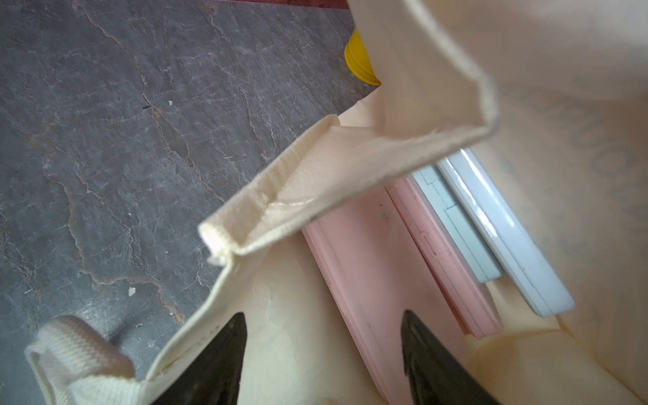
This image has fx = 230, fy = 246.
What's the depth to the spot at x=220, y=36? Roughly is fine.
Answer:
0.31 metres
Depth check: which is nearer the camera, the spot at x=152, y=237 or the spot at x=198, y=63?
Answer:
the spot at x=152, y=237
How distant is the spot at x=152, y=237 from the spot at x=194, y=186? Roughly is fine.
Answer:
0.06 metres
